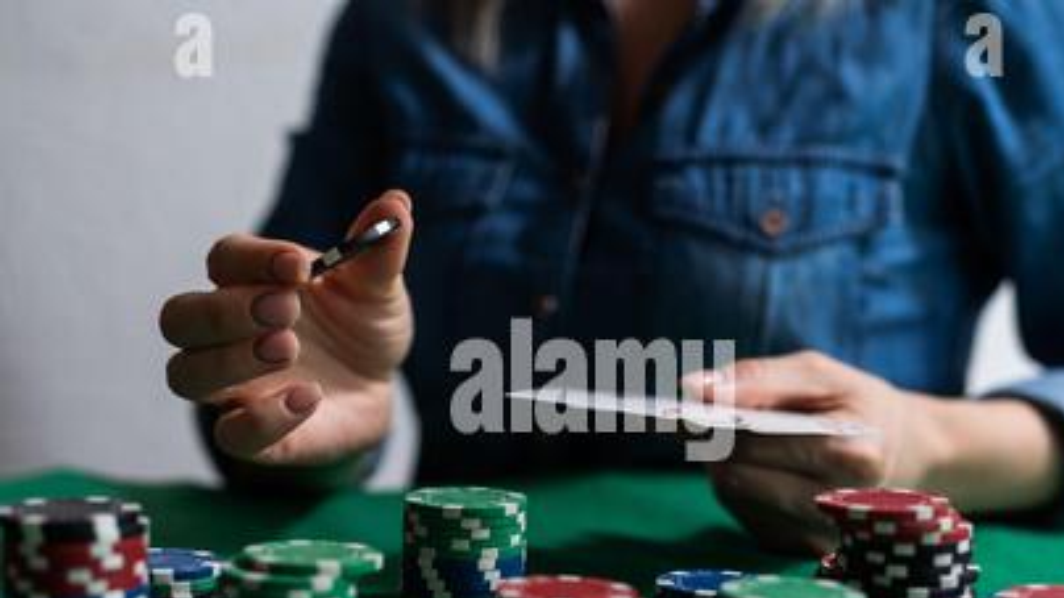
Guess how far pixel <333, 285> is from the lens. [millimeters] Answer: I'd estimate 834 millimeters.
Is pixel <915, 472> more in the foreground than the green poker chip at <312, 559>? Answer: no
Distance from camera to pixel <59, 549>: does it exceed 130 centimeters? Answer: no
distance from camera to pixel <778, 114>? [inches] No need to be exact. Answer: Looks like 41 inches.
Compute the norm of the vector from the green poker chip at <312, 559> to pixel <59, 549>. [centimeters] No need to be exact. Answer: My estimate is 7 centimeters.
